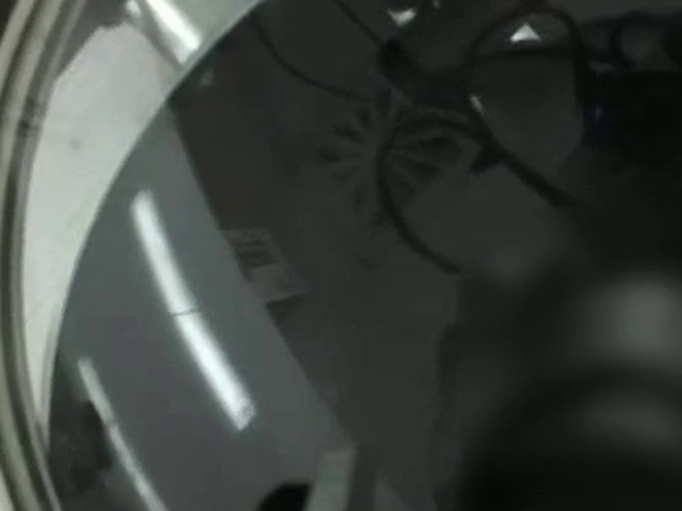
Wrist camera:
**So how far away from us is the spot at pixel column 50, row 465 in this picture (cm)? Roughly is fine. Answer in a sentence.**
From the viewpoint of this photo, the spot at pixel column 50, row 465 is 24 cm away.

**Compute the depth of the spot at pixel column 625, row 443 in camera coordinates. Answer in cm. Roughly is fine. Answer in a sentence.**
The depth of the spot at pixel column 625, row 443 is 15 cm.

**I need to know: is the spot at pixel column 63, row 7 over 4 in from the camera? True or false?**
True

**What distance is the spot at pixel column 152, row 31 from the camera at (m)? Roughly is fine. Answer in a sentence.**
Looking through the camera, the spot at pixel column 152, row 31 is about 0.22 m away.

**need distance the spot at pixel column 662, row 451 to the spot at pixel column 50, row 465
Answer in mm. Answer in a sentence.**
A straight line from the spot at pixel column 662, row 451 to the spot at pixel column 50, row 465 would be 133 mm long.

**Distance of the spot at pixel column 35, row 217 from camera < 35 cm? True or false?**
True

